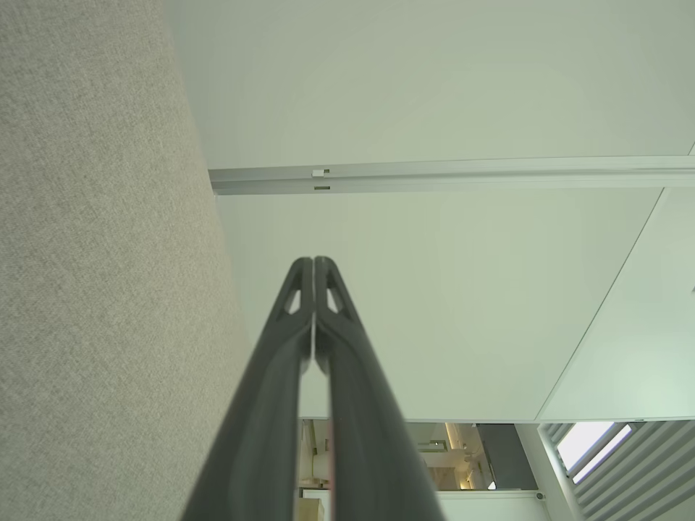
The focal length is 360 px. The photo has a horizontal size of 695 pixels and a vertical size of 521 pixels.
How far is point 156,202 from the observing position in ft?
0.859

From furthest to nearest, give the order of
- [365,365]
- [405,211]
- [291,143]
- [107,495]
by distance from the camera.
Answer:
[405,211], [291,143], [107,495], [365,365]

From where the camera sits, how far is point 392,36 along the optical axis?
580 mm

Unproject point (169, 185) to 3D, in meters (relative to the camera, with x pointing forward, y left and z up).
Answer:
(0.285, 0.152, 0.065)

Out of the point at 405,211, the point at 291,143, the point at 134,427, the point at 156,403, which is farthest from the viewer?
the point at 405,211

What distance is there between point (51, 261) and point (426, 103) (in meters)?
0.642

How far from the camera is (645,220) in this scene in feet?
2.669

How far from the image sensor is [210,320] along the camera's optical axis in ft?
1.245

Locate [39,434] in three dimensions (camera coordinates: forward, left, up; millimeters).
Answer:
(154, 152, -87)

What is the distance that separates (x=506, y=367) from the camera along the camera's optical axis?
1097mm

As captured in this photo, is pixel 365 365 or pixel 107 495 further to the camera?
pixel 107 495

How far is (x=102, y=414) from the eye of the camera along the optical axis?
0.200 m

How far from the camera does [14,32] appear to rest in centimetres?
13.3

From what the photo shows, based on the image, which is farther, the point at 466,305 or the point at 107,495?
the point at 466,305

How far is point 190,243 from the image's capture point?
328mm

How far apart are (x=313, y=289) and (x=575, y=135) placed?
78.5cm

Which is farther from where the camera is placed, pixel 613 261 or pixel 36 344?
pixel 613 261

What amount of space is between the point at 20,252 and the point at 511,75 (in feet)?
2.342

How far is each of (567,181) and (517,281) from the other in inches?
10.79

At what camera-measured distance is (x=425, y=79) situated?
626 millimetres

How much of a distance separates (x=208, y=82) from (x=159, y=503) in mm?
638

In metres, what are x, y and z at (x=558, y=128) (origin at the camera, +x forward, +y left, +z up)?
(0.685, -0.388, 0.245)

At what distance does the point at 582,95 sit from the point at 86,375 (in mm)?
811
